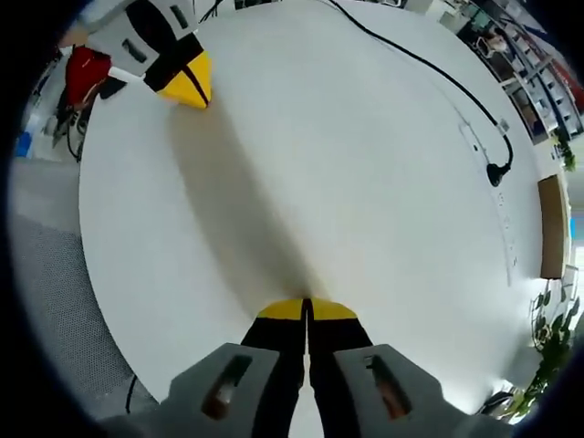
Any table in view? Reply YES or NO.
YES
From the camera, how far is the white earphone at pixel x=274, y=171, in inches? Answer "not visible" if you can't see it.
not visible
